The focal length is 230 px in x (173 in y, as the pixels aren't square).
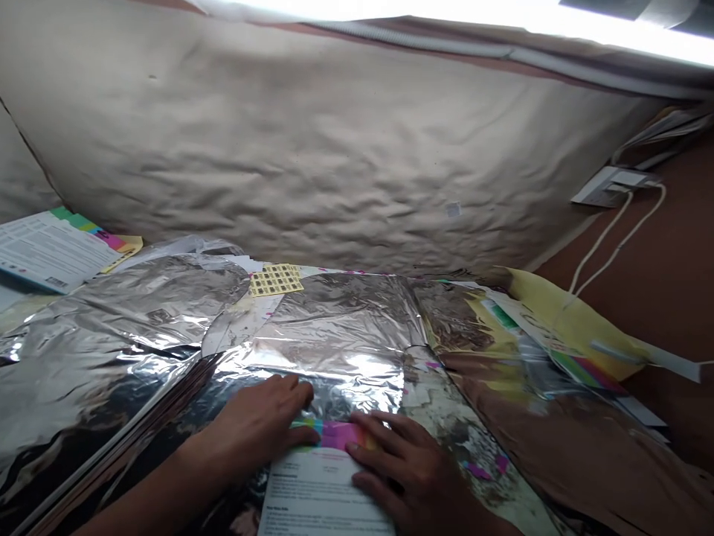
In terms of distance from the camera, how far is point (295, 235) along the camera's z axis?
559 mm

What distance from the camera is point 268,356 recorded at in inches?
14.67

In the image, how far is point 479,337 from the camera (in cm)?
59.6

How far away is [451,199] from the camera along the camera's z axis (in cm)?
54.0

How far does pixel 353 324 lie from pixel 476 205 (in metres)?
0.433

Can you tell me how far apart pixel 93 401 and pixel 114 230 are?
1.673 feet

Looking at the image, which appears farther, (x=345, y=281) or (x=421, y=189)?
(x=345, y=281)

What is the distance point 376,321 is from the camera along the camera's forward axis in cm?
52.1

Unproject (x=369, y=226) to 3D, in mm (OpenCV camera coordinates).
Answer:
(26, -128, 563)

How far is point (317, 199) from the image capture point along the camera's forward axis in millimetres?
495

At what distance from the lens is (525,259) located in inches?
28.36

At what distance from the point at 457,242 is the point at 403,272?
0.554 feet

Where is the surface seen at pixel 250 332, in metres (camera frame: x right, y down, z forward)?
(-0.198, 0.160, 0.407)

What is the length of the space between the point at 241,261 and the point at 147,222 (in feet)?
0.814

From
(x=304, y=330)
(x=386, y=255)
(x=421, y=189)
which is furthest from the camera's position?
(x=386, y=255)

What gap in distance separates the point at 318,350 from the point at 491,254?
564mm

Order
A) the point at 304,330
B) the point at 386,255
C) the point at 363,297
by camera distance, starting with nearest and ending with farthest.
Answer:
the point at 304,330 → the point at 363,297 → the point at 386,255

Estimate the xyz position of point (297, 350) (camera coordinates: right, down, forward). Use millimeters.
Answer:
(-106, 193, 401)

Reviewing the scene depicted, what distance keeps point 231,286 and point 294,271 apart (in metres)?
0.171

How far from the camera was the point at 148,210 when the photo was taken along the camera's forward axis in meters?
0.452

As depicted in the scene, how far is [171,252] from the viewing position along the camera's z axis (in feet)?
1.662

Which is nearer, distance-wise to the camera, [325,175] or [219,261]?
[325,175]

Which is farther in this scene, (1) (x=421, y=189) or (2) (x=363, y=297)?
(2) (x=363, y=297)
